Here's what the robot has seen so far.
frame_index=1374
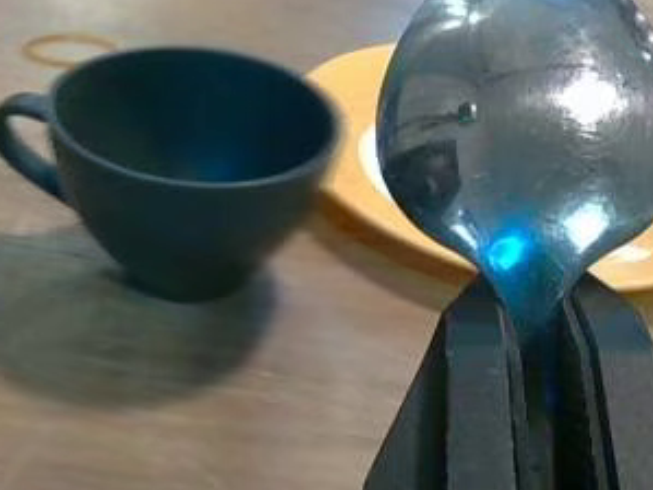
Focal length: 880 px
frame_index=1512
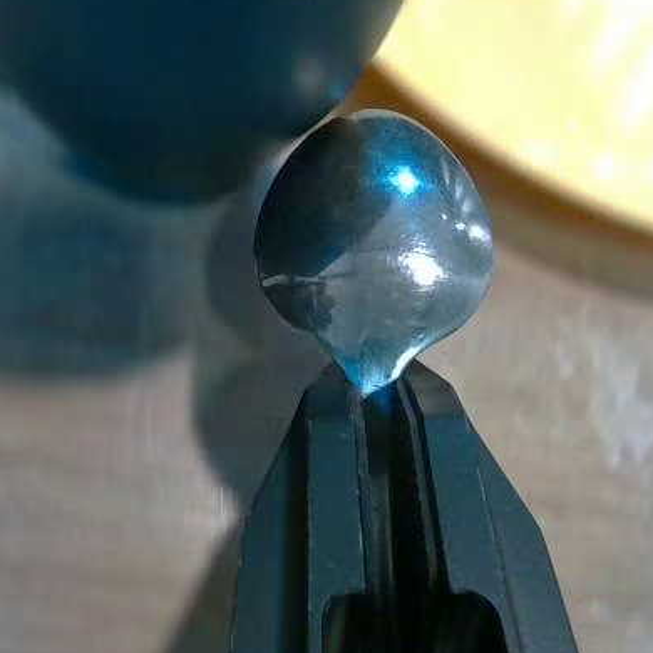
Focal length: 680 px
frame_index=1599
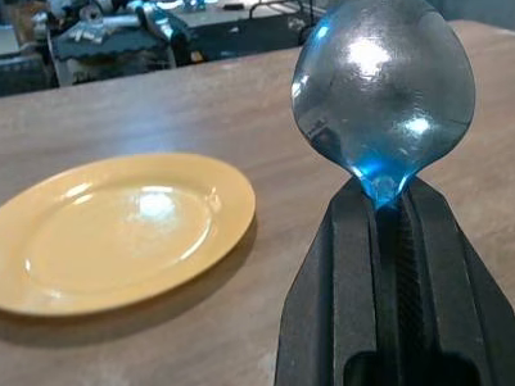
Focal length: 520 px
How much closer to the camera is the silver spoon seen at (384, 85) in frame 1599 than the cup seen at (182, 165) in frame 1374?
22.1 cm

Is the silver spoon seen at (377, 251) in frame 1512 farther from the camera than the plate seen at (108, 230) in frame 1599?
no

